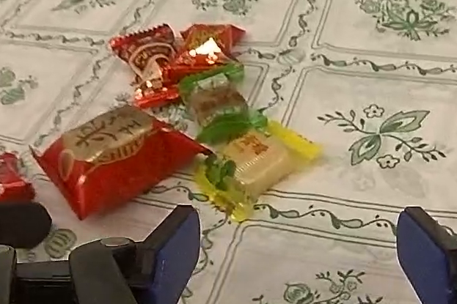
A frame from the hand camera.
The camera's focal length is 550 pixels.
the red candy @ [108, 160] measured width (centimetres):
3.2
